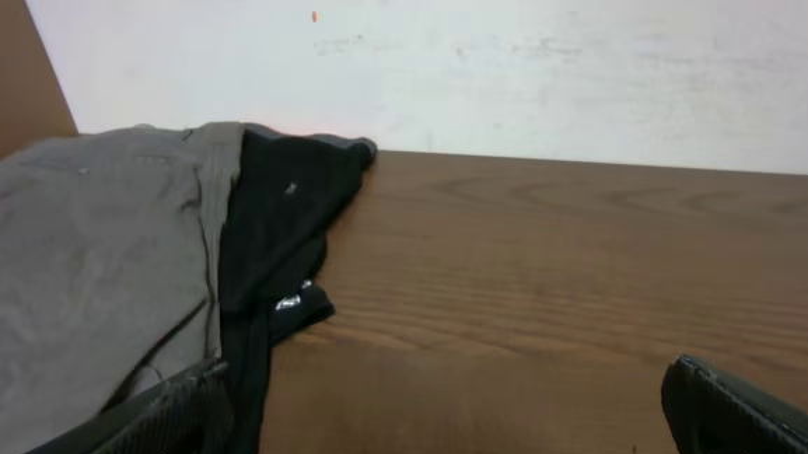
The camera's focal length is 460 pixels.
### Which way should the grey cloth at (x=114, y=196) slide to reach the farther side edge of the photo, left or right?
Right

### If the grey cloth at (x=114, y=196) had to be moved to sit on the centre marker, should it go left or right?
Right

